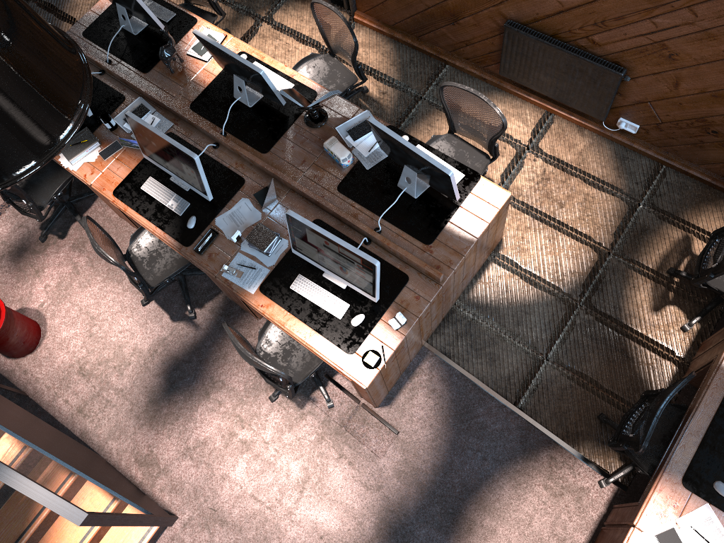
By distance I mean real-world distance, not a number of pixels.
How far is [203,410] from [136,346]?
82 centimetres

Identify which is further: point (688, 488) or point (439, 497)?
point (439, 497)

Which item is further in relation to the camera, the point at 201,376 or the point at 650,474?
the point at 201,376

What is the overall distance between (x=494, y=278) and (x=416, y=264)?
3.39 ft

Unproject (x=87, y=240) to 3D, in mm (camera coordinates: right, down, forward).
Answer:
(-2459, -275, 5612)

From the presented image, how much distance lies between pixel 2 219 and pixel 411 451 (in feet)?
14.0

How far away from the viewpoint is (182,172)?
15.0 ft

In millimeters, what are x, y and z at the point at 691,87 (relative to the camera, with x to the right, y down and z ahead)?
(2356, -1319, 4489)

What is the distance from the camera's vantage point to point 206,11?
5889 millimetres

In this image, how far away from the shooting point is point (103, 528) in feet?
14.3

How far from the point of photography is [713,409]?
377 cm

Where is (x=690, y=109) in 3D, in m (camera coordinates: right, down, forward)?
(2.44, -1.21, 4.66)

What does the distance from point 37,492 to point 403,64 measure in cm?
460

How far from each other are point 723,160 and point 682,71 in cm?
91

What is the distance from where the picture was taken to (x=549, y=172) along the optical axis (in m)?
5.33

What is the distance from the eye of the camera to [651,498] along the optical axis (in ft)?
11.9

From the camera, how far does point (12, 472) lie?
329cm

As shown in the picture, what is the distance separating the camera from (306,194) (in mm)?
4569

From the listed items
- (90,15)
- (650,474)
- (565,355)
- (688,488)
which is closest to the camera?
(688,488)

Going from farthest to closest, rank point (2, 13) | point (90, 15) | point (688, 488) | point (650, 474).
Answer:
point (90, 15), point (650, 474), point (688, 488), point (2, 13)

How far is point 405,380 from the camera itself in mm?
4800

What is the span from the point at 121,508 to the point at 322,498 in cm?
136
